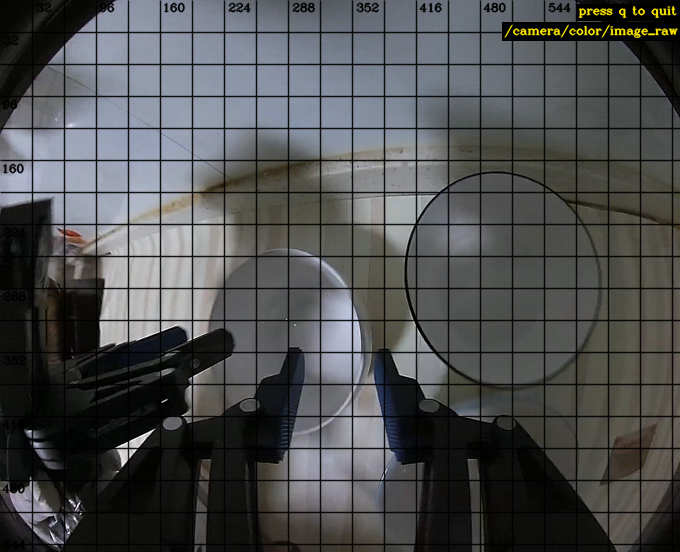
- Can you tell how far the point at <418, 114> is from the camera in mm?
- around 115 mm
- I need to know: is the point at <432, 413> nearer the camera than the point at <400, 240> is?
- yes
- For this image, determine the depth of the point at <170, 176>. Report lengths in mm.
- around 175 mm
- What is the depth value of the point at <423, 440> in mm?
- around 66 mm
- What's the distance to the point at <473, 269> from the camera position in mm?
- around 163 mm
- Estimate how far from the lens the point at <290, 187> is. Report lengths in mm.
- around 187 mm
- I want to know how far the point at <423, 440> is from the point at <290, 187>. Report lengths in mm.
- around 181 mm
